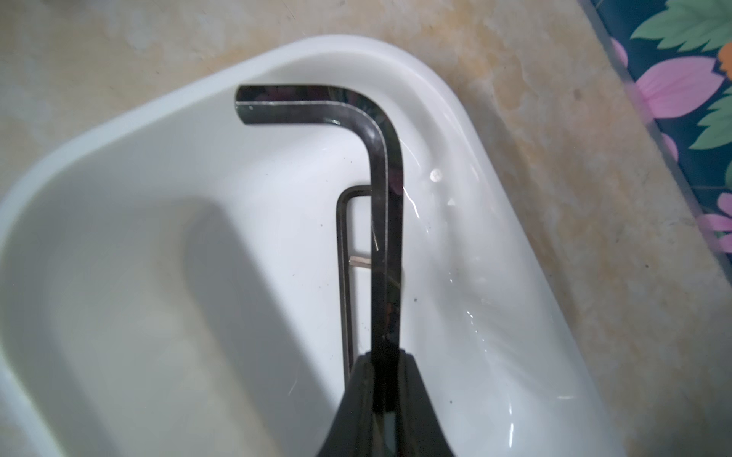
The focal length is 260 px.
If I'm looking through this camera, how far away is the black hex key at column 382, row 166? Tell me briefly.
Estimated at 7.8 cm.

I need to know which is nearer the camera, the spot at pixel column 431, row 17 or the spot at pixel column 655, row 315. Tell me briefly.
That's the spot at pixel column 431, row 17.

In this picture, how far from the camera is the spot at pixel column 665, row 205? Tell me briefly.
Roughly 19.4 cm.

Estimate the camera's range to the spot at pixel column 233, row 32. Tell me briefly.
13.9 cm.

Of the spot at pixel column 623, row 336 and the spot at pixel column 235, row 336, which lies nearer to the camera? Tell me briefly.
The spot at pixel column 235, row 336 is closest.

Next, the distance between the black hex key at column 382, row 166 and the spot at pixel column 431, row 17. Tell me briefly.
Roughly 13.8 cm.

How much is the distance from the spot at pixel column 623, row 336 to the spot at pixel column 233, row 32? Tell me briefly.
roughly 31.2 cm

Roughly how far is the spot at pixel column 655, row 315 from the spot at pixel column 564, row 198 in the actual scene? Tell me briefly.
I get 11.2 cm.

